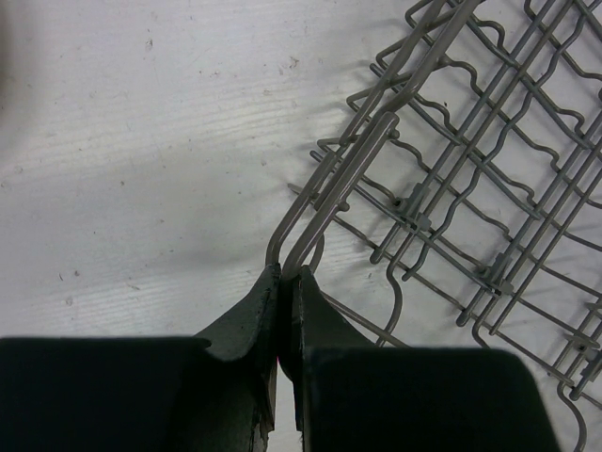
What's the along-axis gap between the gripper tips and the dish rack @ (525, 79)?
(1) 5.4 cm
(2) 3.3 cm
(3) 14.0 cm
(4) 8.7 cm
Answer: (3)
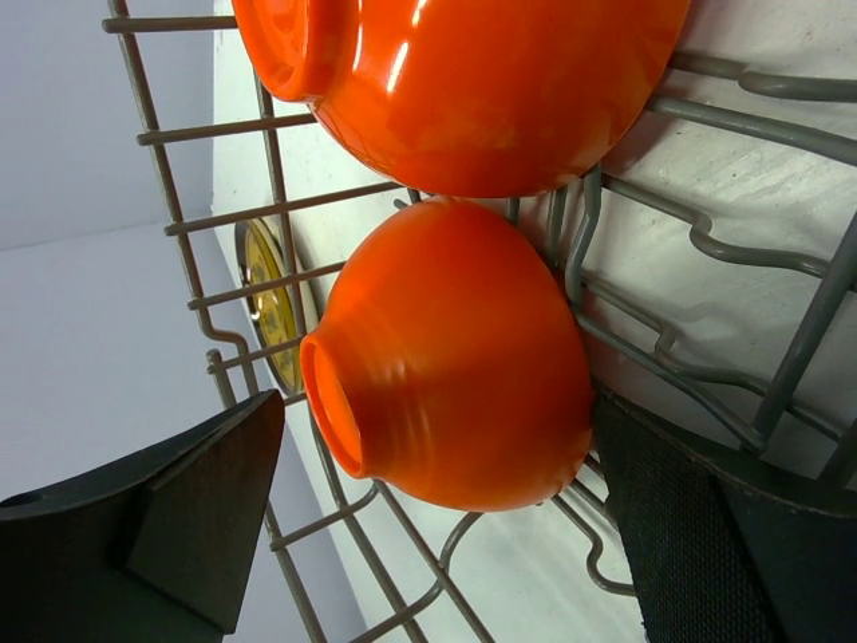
What's the along-axis gap between the gripper tips and the dish rack @ (587, 291)?
(1) 1.0 cm
(2) 2.1 cm
Answer: (2)
